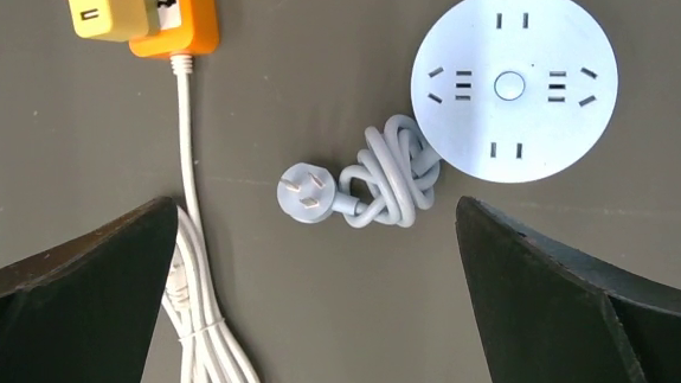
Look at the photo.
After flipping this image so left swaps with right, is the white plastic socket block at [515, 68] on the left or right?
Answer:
left
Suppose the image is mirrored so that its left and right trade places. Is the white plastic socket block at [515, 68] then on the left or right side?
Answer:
left
